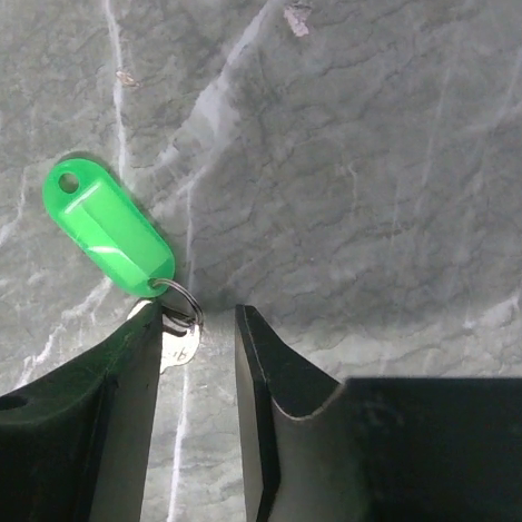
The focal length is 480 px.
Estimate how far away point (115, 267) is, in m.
0.147
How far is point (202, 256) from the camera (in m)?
0.149
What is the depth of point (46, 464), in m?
0.052
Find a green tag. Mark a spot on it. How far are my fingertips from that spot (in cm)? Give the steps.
Where the fingertips would meet: at (199, 313), depth ≈ 14.9 cm
Green tag: at (89, 205), depth ≈ 14.2 cm
Ahead = object depth − fingertip depth = 14.2 − 14.9 = -0.7 cm
Right of the fingertips ≈ -3.2 cm
Down from the fingertips ≈ -3.3 cm
Total distance = √(ahead² + right² + down²) = √((-0.7)² + (-3.2)² + (-3.3)²) = 4.6 cm
